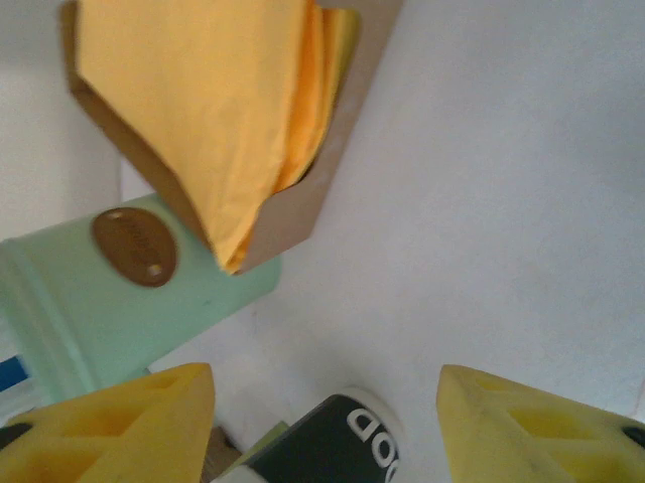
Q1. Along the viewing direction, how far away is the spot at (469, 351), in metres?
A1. 0.201 meters.

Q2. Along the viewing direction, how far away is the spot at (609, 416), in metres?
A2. 0.068 meters.

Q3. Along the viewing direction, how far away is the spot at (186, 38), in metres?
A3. 0.199 meters.

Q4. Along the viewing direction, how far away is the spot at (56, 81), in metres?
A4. 0.360 meters.

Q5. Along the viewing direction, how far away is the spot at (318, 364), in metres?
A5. 0.307 meters.

